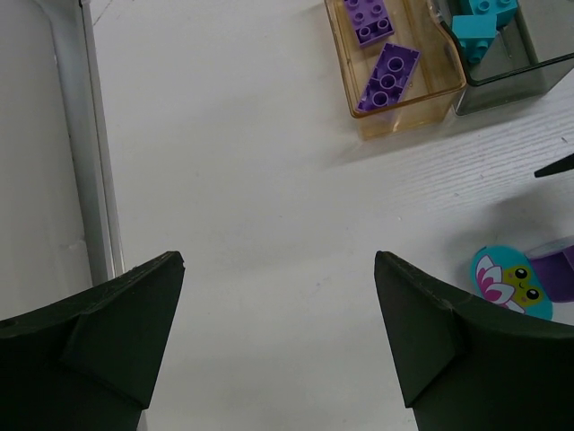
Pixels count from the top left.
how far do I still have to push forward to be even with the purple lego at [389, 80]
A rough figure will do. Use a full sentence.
The fingertips would draw level with the purple lego at [389, 80] after a forward move of 20 cm.

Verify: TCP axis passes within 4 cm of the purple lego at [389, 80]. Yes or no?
No

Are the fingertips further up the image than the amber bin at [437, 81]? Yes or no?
No.

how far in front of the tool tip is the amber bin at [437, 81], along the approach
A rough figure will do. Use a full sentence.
Measured along the approach axis, the fingertips are short of the amber bin by 19 cm.

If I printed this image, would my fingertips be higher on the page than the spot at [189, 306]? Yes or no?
Yes.

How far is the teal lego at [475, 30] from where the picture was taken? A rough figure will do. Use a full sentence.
From the lens, the teal lego at [475, 30] is about 27 cm away.

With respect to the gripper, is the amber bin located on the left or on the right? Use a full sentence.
In this image, the amber bin sits on the gripper's right.

